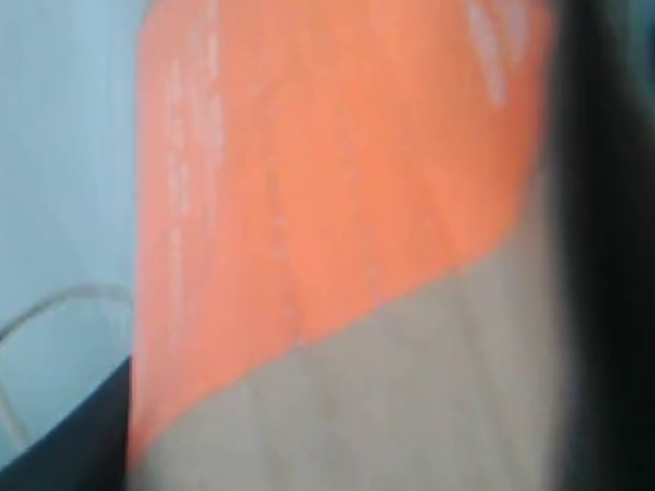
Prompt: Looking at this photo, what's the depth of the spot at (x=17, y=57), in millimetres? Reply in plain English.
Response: The range from the camera to the spot at (x=17, y=57) is 557 millimetres.

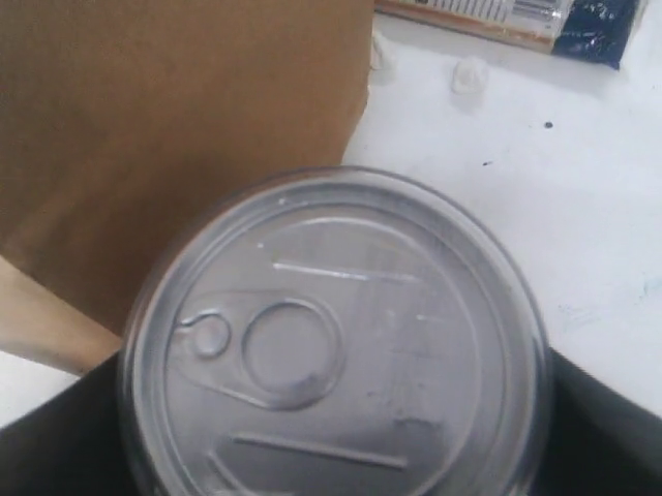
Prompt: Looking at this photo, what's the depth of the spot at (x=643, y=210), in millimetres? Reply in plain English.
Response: The range from the camera to the spot at (x=643, y=210) is 254 millimetres.

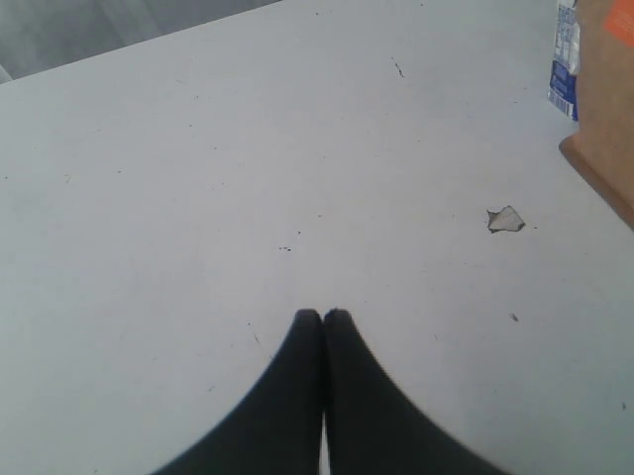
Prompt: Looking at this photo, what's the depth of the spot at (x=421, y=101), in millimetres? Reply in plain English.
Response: The range from the camera to the spot at (x=421, y=101) is 403 millimetres.

